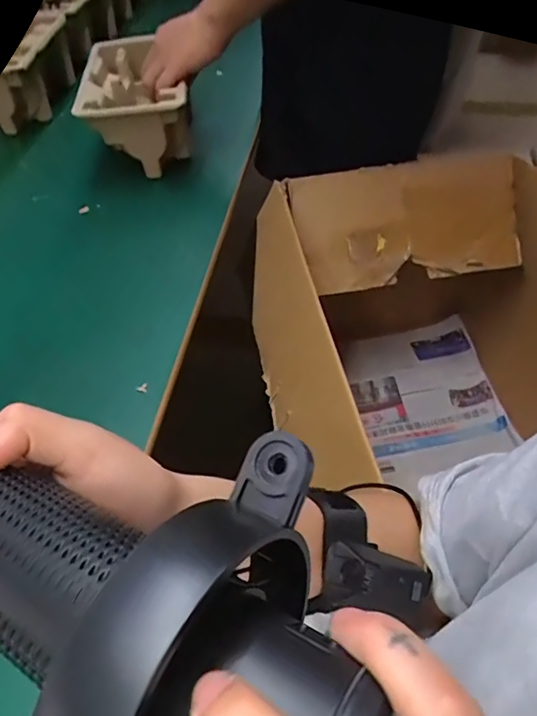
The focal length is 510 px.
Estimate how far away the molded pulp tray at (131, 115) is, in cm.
70.0
